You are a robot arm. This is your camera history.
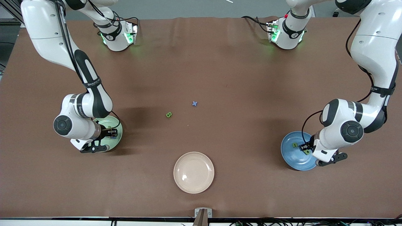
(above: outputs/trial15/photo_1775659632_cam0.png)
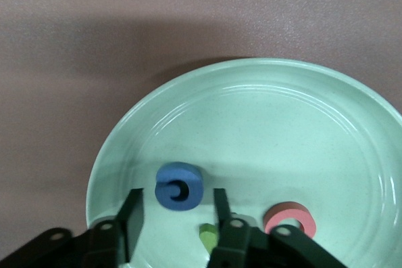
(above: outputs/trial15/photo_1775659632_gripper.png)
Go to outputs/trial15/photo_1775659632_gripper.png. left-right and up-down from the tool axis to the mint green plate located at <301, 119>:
2.9 inches right, 2.1 inches up
